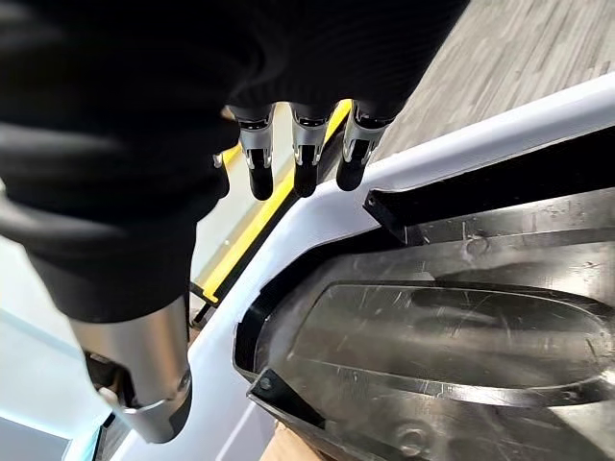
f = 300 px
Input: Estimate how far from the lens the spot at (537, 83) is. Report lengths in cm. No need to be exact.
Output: Approximately 74 cm
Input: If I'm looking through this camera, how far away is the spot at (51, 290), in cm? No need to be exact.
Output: Approximately 6 cm
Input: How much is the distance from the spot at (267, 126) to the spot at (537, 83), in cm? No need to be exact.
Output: Approximately 93 cm
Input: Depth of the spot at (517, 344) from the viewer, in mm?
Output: Approximately 103 mm
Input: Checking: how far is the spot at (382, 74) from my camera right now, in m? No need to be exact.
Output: Approximately 0.07 m
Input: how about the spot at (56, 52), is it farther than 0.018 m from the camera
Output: Yes
